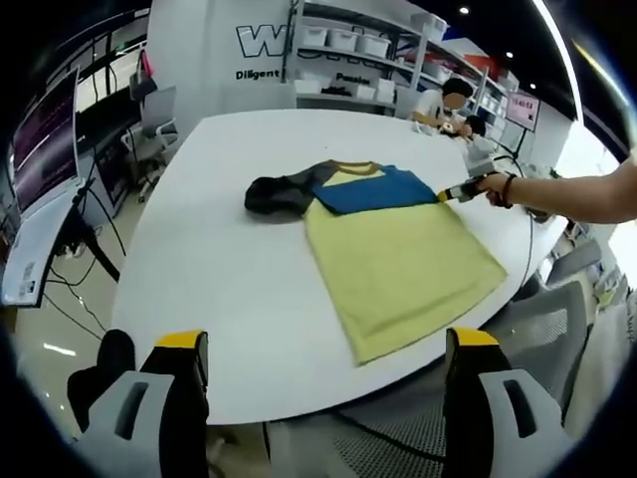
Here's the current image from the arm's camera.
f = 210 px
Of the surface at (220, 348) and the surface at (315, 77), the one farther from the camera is the surface at (315, 77).
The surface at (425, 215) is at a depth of 41.3 cm.
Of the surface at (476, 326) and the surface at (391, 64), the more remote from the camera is the surface at (391, 64).
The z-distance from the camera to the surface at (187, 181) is 41.3 cm.
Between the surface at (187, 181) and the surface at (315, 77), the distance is 225.2 cm.
